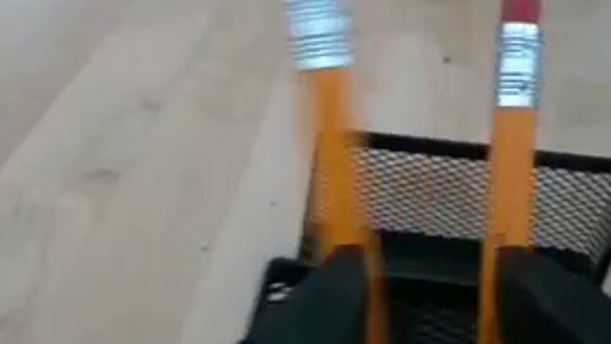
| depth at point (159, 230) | 25.6 cm |
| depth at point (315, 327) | 7.8 cm |
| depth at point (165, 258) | 24.7 cm |
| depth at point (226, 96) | 31.6 cm |
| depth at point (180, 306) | 23.3 cm |
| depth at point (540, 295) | 8.4 cm |
